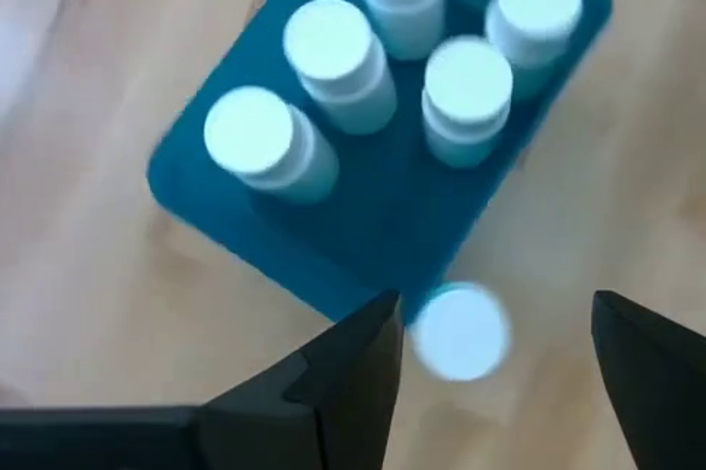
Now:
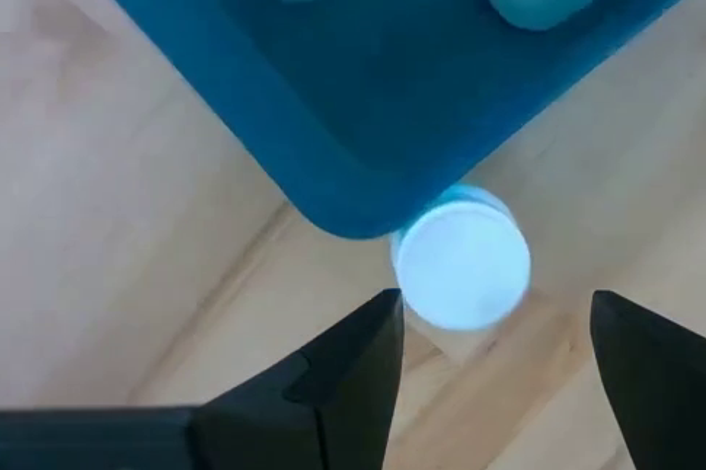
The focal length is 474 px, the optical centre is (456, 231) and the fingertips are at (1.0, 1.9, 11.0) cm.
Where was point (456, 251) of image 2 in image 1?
[458, 324]
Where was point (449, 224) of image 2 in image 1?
[446, 305]
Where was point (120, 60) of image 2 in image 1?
[211, 276]
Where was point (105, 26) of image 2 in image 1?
[197, 257]
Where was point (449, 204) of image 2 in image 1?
[442, 294]
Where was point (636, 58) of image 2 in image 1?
[550, 160]
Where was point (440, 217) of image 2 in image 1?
[440, 305]
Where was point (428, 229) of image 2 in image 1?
[435, 315]
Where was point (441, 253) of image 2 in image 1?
[449, 328]
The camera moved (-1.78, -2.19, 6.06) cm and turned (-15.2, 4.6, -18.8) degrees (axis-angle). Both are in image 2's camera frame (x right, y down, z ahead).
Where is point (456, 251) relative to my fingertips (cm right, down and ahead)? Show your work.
Same point in image 1: (458, 324)
Lens distortion: small
With the camera's turn undone = (458, 324) rotated by (15.2, -4.6, 18.8) degrees = (411, 189)
Disparity in y = 189 − 251 = -62 px
Pixels from centre = 189 − 231 = -42 px
Depth = (focal length × move down − pixels from centre × move ahead) ÷ disparity = (474 × (-2.19) − (-42) × 6.06) ÷ (-62) = (-1038.06 − (-254.52)) ÷ (-62) = -783.54 ÷ (-62) = 12.6 cm
Right of the camera = (x − centre x) × depth ÷ focal length = (456 − 456) × 12.6 ÷ 474 = 0.0 cm
Down from the camera = (y − centre y) × depth ÷ focal length = (251 − 231) × 12.6 ÷ 474 = 0.5 cm
Offset = (right, down, depth) − fingertips = (0.0, 0.5, 12.6) − (1.0, 1.9, 11.0) = (-1.0, -1.4, 1.6) cm
Between the fingers? no
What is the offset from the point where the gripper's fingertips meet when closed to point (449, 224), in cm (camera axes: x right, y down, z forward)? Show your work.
Same point in image 1: (446, 305)
Lens distortion: small
With the camera's turn undone = (446, 305) rotated by (15.2, -4.6, 18.8) degrees = (406, 167)
Disparity in y = 167 − 224 = -57 px
Pixels from centre = 167 − 231 = -64 px
Depth = (focal length × move down − pixels from centre × move ahead) ÷ disparity = (474 × (-2.19) − (-64) × 6.06) ÷ (-57) = (-1038.06 − (-387.84)) ÷ (-57) = -650.22 ÷ (-57) = 11.4 cm
Right of the camera = (x − centre x) × depth ÷ focal length = (449 − 456) × 11.4 ÷ 474 = -0.2 cm
Down from the camera = (y − centre y) × depth ÷ focal length = (224 − 231) × 11.4 ÷ 474 = -0.2 cm
Offset = (right, down, depth) − fingertips = (-0.2, -0.2, 11.4) − (1.0, 1.9, 11.0) = (-1.2, -2.1, 0.4) cm
Between the fingers? maybe
